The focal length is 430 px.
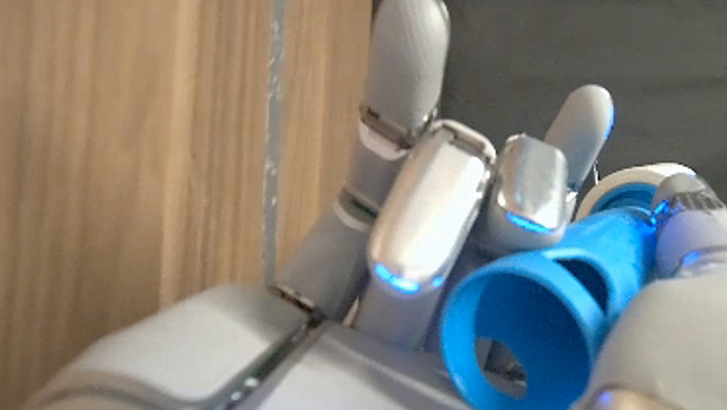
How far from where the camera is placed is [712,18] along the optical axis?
44.3cm

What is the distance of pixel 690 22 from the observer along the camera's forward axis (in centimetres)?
44.6

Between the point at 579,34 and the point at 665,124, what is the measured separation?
13.8 centimetres

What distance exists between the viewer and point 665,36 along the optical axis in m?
0.450

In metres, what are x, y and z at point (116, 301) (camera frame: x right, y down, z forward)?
(-0.067, 0.026, 0.139)

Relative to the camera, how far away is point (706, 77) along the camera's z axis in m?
0.441

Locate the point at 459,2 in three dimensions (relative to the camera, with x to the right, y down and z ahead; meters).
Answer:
(0.110, -0.204, 0.487)

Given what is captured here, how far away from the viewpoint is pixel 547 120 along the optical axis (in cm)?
46.8

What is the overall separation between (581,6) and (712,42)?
158mm

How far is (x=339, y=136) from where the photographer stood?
0.389 m

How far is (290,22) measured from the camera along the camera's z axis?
269 mm

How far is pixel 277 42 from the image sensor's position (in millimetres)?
248

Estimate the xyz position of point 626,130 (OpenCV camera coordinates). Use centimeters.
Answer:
(29.9, -8.0, 45.3)

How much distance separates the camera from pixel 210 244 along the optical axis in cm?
18.8
